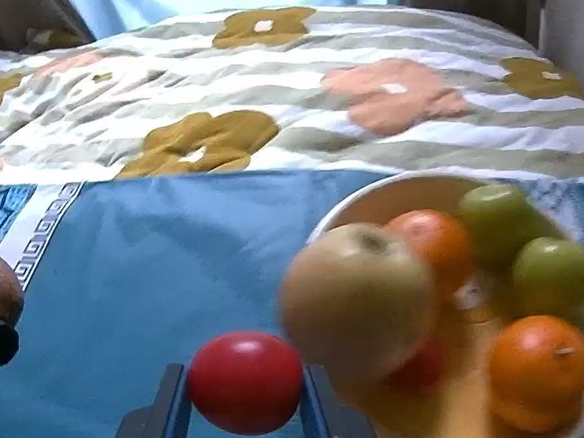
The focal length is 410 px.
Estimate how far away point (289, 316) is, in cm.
17.5
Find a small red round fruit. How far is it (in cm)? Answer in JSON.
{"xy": [246, 377], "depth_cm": 10.6}
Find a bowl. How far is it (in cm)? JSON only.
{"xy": [448, 428], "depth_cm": 18.4}
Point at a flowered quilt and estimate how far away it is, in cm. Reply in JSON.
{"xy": [378, 87], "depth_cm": 70.2}
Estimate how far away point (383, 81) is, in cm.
71.2
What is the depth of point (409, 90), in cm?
68.6
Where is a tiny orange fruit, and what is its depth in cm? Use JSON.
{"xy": [540, 359], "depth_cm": 14.8}
